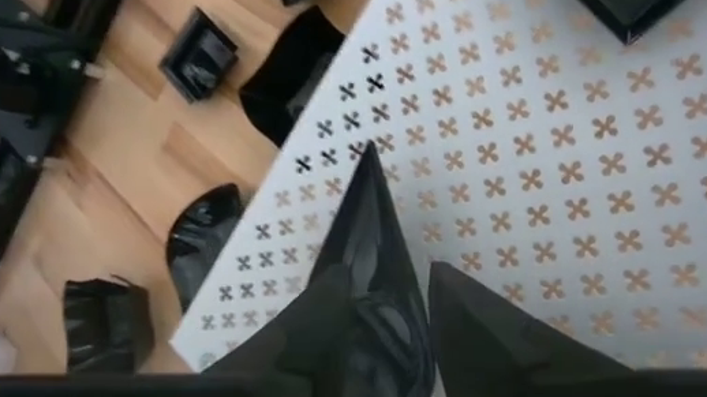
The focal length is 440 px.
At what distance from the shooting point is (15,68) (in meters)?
0.40

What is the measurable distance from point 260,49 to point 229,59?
0.083ft

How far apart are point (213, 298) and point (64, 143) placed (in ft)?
1.20

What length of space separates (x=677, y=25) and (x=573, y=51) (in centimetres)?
2.6

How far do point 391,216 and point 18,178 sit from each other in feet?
1.56

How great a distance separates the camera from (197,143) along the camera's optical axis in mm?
372

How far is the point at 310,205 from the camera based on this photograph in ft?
0.55

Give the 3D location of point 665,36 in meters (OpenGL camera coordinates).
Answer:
(0.087, 0.045, -0.124)

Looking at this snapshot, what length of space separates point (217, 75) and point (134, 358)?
0.24 metres

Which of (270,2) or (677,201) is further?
(270,2)

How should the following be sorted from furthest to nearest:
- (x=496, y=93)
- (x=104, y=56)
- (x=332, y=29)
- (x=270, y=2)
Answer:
1. (x=104, y=56)
2. (x=270, y=2)
3. (x=332, y=29)
4. (x=496, y=93)

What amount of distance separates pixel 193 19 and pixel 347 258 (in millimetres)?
308

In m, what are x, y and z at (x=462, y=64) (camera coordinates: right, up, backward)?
(0.036, 0.044, -0.147)

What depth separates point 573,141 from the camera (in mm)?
132

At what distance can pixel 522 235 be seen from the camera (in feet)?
0.45

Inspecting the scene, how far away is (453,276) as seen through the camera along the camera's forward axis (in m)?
0.10

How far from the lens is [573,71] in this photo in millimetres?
133

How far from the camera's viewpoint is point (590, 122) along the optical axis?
0.13 meters

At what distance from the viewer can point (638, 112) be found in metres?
0.12

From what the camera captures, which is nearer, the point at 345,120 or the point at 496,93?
the point at 496,93

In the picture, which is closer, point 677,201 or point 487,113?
point 677,201

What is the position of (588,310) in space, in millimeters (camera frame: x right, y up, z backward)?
(68, -32, -127)

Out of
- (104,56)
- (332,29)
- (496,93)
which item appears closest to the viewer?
(496,93)
